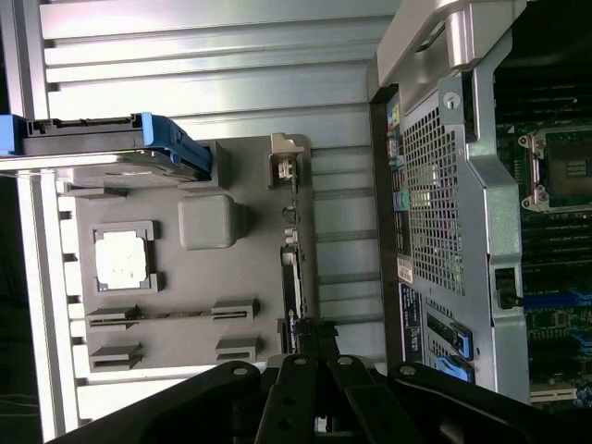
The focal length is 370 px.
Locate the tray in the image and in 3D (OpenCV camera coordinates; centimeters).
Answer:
(185, 305), at (-10.0, 7.3, 33.2)

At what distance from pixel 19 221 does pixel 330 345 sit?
35.0 centimetres

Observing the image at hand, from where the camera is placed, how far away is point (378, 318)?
1.106ft

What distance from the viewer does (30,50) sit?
34.0cm

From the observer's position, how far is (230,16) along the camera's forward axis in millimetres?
333

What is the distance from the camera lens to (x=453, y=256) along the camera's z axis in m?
0.211

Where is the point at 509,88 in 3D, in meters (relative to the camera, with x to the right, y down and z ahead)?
(0.187, -0.121, 0.315)

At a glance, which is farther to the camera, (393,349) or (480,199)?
(393,349)

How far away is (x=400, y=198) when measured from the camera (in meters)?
0.304

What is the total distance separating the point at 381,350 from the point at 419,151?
0.188 metres

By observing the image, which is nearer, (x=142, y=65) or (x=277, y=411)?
(x=277, y=411)

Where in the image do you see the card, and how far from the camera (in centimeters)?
(294, 268), 25.8 centimeters

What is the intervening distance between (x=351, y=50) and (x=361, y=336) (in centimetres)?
26.3

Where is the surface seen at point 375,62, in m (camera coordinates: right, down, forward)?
(0.064, -0.131, 0.290)

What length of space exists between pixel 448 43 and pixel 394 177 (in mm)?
141

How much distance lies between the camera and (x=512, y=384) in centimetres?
17.4

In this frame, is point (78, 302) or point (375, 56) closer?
point (375, 56)

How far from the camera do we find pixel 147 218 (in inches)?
13.00

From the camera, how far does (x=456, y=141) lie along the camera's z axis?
0.195 metres
